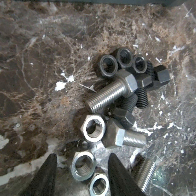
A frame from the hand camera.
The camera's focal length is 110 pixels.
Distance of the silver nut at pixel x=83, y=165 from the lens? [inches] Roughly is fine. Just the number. 4
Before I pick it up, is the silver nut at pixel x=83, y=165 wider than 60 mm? no
